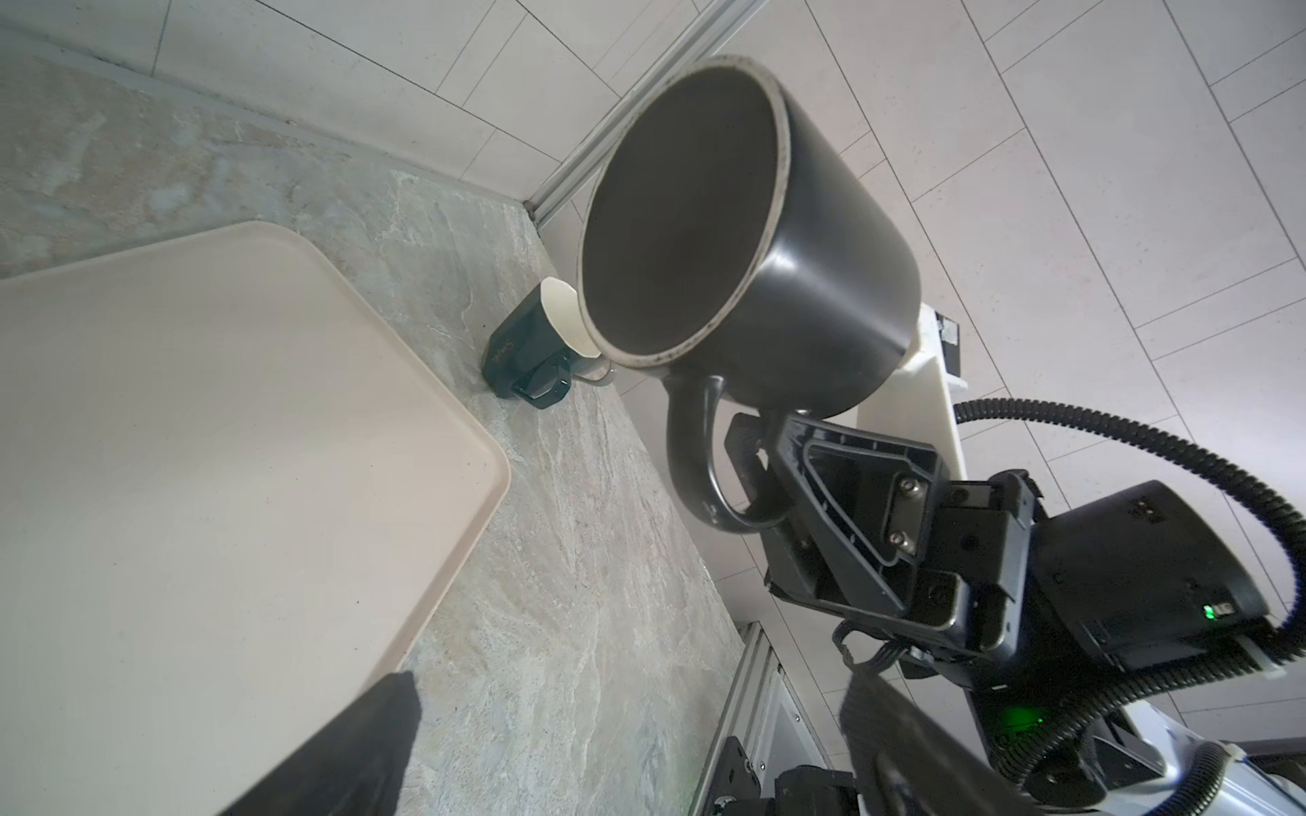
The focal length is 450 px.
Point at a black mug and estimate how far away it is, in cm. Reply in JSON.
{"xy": [750, 281], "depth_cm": 10.3}
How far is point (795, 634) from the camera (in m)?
0.730
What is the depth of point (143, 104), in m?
0.323
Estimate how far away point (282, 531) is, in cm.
28.1
